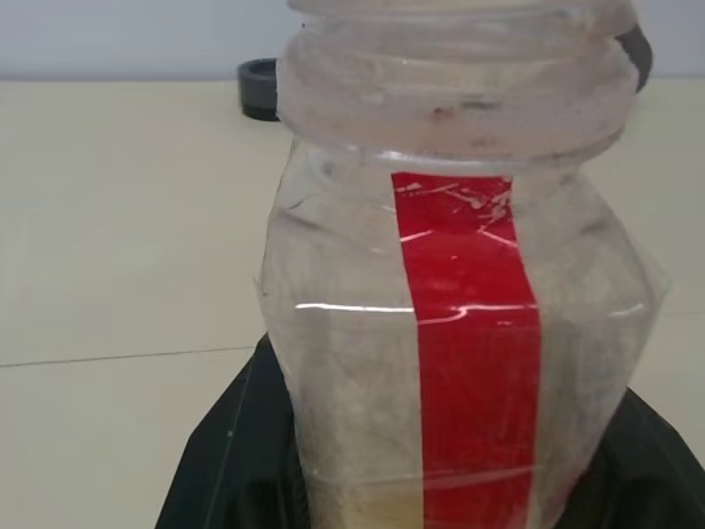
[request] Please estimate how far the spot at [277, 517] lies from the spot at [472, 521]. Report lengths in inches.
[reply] 1 inch
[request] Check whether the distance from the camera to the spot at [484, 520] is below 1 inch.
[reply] no
